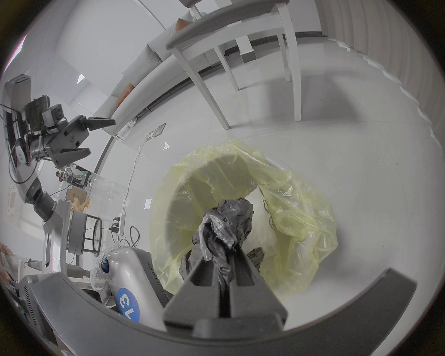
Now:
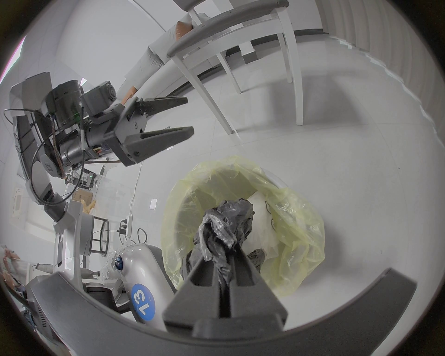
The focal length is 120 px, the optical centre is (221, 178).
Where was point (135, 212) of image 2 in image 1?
[128, 211]
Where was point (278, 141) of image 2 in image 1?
[276, 137]
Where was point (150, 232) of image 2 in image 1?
[142, 230]
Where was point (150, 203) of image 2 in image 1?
[145, 203]
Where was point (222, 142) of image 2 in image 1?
[218, 137]
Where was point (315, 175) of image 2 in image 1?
[314, 169]
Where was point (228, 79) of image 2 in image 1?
[227, 77]
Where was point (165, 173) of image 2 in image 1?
[159, 169]
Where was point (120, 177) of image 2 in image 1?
[114, 176]
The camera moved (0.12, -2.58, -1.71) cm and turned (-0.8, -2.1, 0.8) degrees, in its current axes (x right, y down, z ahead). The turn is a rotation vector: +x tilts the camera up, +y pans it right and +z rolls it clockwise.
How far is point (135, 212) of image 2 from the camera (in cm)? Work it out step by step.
Same point in image 1: (128, 211)
Lens distortion: too large to triangulate
Depth by eye ~ 77.1 cm
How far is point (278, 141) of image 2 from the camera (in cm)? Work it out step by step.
Same point in image 1: (276, 137)
Lens distortion: small
With the camera's turn undone = (276, 137) rotated by (0.8, 2.1, -0.8) degrees = (281, 134)
Shift in y = 134 - 141 = -7 px, too small to triangulate
Depth by eye ~ 44.1 cm
